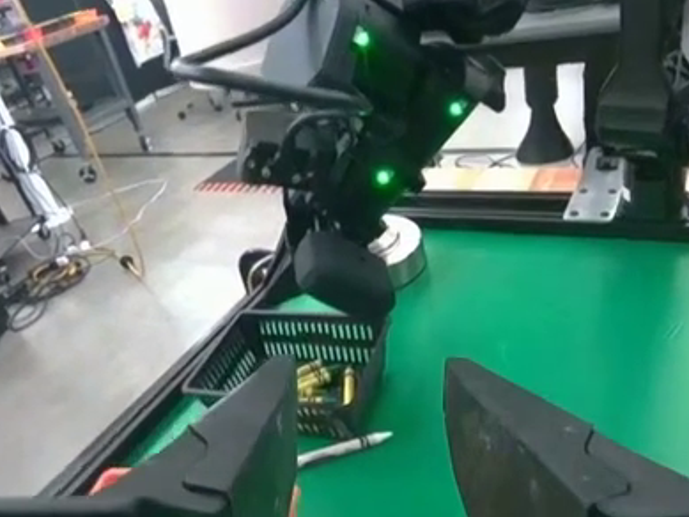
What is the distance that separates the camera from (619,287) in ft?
1.777

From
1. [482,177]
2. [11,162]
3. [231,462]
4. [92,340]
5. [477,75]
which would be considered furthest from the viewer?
[11,162]

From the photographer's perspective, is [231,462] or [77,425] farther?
[77,425]

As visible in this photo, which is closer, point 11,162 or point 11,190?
point 11,162

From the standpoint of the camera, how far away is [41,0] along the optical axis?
418.9cm

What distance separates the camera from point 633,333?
48.7 centimetres

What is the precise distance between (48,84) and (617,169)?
13.244 ft

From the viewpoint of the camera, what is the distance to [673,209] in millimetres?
588

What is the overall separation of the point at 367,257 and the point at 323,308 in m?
0.283

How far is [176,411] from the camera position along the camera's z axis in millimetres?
528

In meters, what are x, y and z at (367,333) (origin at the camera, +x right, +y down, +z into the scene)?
(0.020, 0.067, 0.505)

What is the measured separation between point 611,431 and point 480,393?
376 millimetres

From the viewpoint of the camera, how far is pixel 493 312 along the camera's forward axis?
552mm

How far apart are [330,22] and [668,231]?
45.3 centimetres

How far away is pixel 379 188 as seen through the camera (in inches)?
14.44

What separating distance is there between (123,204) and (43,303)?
1.060 meters

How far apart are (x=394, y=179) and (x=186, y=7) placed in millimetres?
249

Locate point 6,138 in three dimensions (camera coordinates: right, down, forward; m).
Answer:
(-1.870, -0.660, 3.102)

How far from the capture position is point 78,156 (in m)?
4.565

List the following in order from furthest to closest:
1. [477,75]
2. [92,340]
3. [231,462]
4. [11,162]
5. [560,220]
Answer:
[11,162], [92,340], [560,220], [477,75], [231,462]

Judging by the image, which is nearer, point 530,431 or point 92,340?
point 530,431

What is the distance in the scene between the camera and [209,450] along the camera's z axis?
0.066m

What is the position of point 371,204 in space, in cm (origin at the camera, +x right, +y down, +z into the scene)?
(1.7, -3.4, 37.3)
